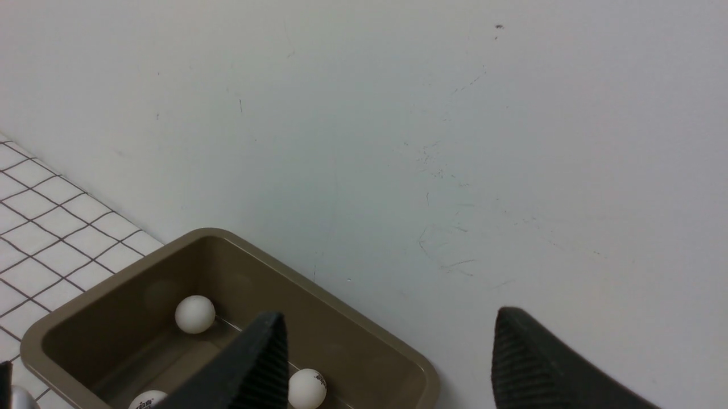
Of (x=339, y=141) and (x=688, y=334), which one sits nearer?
(x=688, y=334)

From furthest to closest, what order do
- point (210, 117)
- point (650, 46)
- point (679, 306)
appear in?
1. point (210, 117)
2. point (679, 306)
3. point (650, 46)

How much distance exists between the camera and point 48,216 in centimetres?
62.5

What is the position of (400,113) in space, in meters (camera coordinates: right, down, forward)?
(0.022, -0.086, 0.444)

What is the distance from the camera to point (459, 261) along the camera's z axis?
476 mm

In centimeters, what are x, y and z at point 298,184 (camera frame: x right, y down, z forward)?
(-7.8, -3.0, 52.5)

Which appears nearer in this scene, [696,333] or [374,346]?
[696,333]

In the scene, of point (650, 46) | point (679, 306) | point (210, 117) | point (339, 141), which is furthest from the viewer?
point (210, 117)

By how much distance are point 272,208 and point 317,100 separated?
0.139 metres

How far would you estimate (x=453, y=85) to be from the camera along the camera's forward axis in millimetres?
414

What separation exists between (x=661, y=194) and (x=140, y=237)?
0.571m

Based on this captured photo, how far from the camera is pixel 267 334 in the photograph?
0.100 meters

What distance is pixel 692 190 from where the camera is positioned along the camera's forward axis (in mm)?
367

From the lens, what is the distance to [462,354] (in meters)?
0.517

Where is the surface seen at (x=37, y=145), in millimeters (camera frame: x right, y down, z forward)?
(-451, -92, 692)

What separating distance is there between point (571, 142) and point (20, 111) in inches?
26.95

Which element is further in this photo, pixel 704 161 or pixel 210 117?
pixel 210 117

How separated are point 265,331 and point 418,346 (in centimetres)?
45.7

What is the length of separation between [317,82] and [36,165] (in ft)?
1.505

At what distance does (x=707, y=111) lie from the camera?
0.344m

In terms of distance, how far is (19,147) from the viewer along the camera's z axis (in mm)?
706

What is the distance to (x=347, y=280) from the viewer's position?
0.548 meters

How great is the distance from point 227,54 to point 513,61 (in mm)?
274
